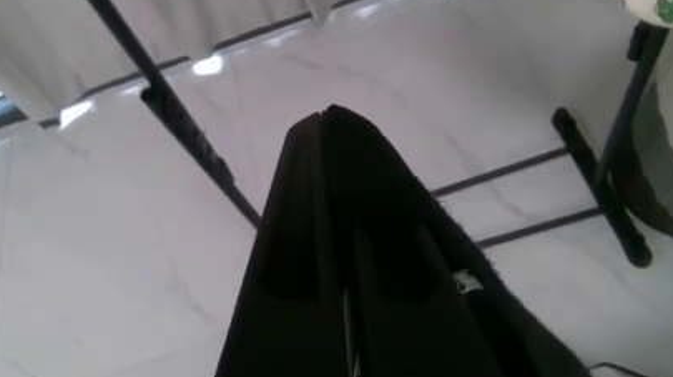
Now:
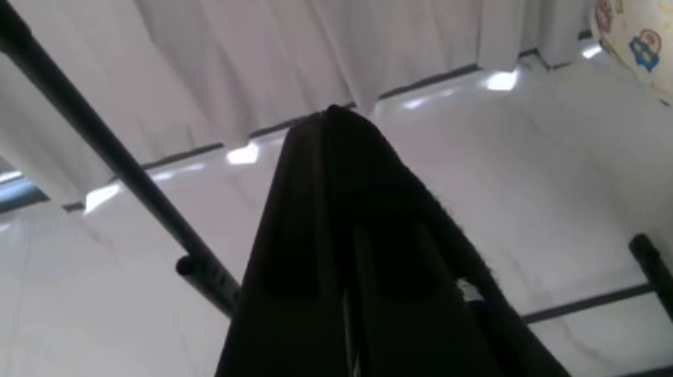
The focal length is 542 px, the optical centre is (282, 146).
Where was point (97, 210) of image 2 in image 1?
[71, 125]
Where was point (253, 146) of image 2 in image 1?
[217, 58]
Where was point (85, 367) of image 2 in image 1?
[71, 260]
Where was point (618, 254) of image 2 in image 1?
[542, 129]
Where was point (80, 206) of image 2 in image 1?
[55, 122]
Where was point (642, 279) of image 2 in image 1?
[560, 145]
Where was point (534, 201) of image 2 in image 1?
[471, 89]
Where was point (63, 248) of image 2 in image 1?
[43, 160]
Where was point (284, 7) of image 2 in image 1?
out of view
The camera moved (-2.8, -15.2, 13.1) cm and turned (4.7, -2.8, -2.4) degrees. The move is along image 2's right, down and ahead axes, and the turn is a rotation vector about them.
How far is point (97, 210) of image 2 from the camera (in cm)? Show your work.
Same point in image 1: (71, 125)
Lens distortion: small
Corrected for the turn = (71, 125) rotated by (-4.7, 2.8, 2.4) degrees = (101, 161)
Disparity in y = 161 - 210 = -49 px
Pixels from centre = 161 - 146 = 15 px
Depth = (focal length * move down - pixels from centre * move ahead) / disparity = (542 * (-15.2) - 15 * 13.1) / (-49) = (-8238.4 - 196.5) / (-49) = -8434.9 / (-49) = 172.1 cm
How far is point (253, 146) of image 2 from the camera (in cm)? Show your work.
Same point in image 1: (217, 58)
Lens distortion: small
Corrected for the turn = (217, 58) rotated by (-4.7, 2.8, 2.4) degrees = (247, 101)
Disparity in y = 101 - 146 = -45 px
Pixels from centre = 101 - 146 = -45 px
Depth = (focal length * move down - pixels from centre * move ahead) / disparity = (542 * (-15.2) - (-45) * 13.1) / (-45) = (-8238.4 - (-589.5)) / (-45) = -7648.9 / (-45) = 170.0 cm
